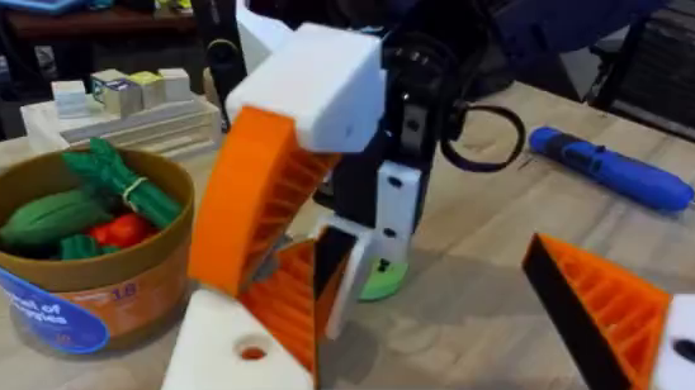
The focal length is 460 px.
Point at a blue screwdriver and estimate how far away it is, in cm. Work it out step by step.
Position in the image: (647, 184)
Edges: (612, 189), (625, 156)
Size in pixels = sqrt((625 - 612)^2 + (189 - 156)^2) = 35 px
True size: about 4.4 cm
Depth = focal length * true size / size in pixels = 460 * 4.4 / 35 = 57.8 cm
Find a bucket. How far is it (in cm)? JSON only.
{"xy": [94, 303], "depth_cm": 28.3}
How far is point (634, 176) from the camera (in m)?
0.58
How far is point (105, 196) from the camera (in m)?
0.36
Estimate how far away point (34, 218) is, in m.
0.31
